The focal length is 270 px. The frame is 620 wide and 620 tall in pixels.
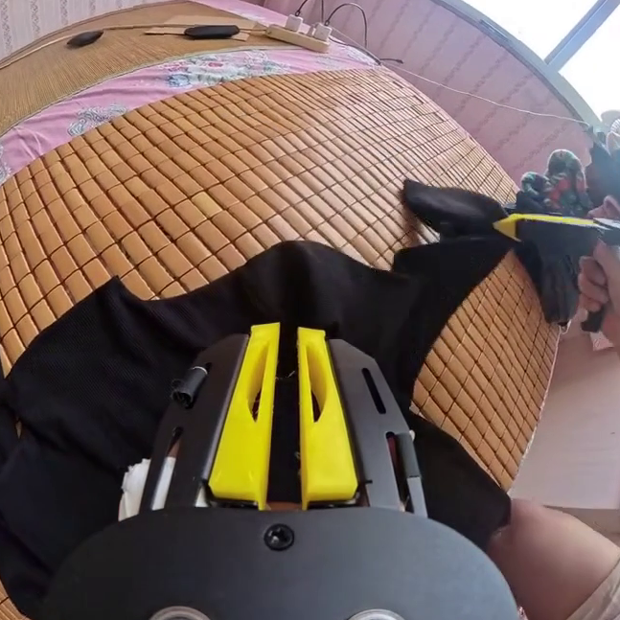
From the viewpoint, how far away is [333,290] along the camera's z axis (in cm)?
26.2

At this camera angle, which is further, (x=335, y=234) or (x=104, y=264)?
(x=335, y=234)

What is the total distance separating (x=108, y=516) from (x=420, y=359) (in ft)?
1.151

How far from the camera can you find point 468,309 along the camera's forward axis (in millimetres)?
362

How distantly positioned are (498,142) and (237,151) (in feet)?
4.443

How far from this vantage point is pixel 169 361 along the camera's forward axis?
8.20 inches

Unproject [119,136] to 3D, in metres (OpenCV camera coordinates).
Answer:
(-0.269, -0.258, 0.282)

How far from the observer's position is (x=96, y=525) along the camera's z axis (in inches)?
5.19

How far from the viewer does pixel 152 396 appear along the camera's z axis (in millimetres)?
195

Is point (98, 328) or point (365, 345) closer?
point (98, 328)

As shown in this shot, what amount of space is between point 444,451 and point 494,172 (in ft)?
2.620

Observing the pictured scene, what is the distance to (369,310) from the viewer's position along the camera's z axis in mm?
298

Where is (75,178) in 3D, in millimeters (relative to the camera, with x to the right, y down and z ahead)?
(-294, -175, 238)

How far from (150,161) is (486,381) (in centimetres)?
54.2

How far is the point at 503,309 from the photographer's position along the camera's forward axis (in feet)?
1.316

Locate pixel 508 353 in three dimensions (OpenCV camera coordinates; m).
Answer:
(0.321, 0.064, 0.365)

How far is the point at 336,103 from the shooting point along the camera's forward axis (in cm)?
47.4

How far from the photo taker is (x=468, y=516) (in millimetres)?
239

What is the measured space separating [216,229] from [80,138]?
0.291 m

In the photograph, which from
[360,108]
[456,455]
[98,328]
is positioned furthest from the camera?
[360,108]

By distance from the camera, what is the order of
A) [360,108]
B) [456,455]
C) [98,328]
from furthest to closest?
[360,108] → [456,455] → [98,328]

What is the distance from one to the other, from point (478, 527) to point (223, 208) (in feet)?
1.674

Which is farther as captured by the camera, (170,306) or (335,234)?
(335,234)
